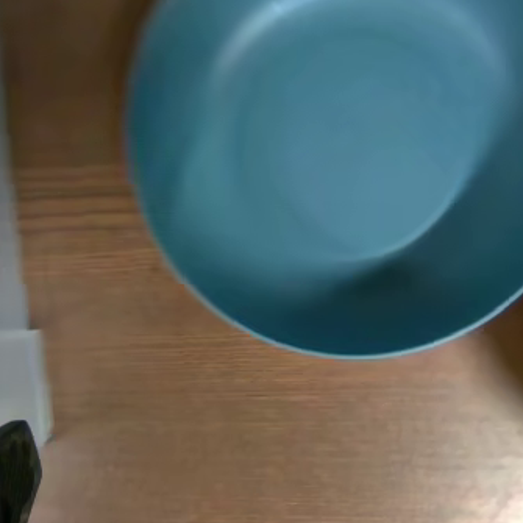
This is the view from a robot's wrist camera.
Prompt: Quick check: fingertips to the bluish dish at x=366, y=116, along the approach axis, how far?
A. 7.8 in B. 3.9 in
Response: A.

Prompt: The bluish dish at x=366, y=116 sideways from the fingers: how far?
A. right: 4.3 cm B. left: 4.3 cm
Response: A.

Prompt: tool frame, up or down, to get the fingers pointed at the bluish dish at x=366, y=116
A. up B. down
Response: A.

